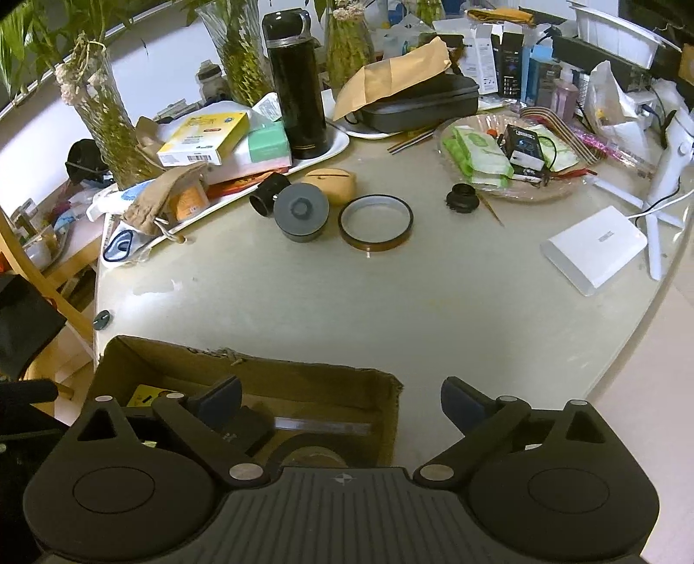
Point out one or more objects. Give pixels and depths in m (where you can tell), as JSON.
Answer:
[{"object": "grey-lidded round container", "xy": [301, 212], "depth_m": 0.324}, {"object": "amber tape ring", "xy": [375, 222]}, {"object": "black cylinder", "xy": [264, 195], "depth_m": 0.373}]

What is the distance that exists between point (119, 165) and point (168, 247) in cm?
22.4

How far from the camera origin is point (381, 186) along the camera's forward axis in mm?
409

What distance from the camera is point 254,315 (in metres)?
0.315

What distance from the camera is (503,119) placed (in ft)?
1.449

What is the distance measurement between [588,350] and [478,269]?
14.1cm

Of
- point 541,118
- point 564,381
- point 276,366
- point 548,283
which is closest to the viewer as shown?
point 276,366

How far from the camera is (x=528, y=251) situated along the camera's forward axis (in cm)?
31.3

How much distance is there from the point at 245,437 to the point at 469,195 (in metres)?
0.340

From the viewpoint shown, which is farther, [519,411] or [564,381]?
[564,381]

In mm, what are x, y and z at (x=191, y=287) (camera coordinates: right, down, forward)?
(-177, -16, 350)

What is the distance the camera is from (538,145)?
0.358 metres

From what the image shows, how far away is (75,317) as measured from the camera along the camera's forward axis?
0.564m

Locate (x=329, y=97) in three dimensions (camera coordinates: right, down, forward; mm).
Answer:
(-31, -452, 619)

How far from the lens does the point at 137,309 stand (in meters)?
0.343

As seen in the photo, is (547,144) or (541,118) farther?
(541,118)

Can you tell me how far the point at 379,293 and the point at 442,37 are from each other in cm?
56.8

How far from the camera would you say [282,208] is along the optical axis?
0.324 meters
